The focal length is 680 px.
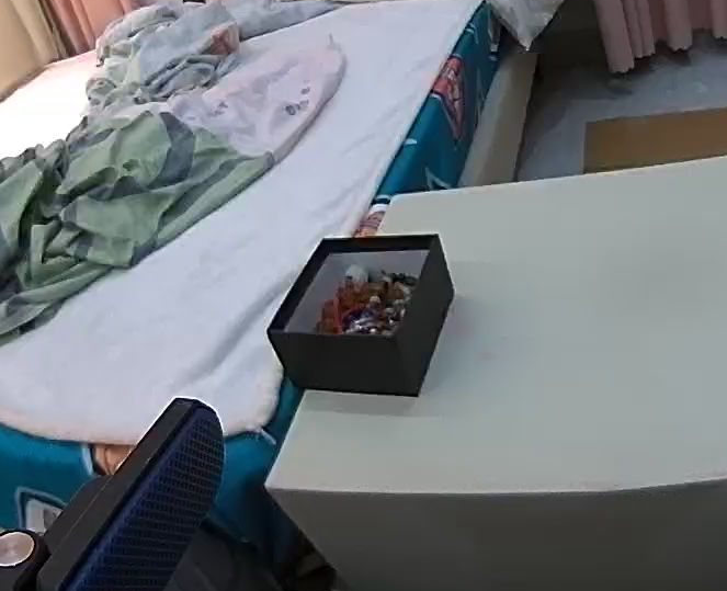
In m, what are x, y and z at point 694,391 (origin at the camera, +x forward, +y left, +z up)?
(0.385, -0.204, -0.065)

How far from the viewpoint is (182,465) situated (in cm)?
10.6

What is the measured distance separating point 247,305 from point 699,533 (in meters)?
0.427

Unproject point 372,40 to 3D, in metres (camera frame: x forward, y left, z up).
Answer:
(1.209, -0.006, 0.476)

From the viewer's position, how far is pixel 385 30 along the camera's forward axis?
49.05 inches

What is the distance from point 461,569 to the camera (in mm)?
454

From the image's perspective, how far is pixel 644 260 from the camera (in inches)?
19.64

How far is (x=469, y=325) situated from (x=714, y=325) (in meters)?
0.184

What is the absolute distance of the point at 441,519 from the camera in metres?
0.414

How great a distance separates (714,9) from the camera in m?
1.601

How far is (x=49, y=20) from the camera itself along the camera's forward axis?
2395mm

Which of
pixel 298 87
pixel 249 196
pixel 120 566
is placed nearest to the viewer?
pixel 120 566

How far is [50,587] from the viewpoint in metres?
0.074

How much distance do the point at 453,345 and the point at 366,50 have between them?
81.5 centimetres

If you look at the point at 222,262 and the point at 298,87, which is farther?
the point at 298,87

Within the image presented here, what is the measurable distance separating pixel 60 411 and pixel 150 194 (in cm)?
33.7

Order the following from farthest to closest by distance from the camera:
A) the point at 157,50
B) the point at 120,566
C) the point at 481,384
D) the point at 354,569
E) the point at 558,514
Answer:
the point at 157,50 > the point at 354,569 > the point at 481,384 > the point at 558,514 > the point at 120,566

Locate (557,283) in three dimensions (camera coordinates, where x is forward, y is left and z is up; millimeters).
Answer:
(518, -152, 8)

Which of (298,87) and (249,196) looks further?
(298,87)

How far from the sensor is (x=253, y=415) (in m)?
0.504

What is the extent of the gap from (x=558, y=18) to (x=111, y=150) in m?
1.433

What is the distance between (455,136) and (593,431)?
2.180ft

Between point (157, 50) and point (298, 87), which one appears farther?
point (157, 50)
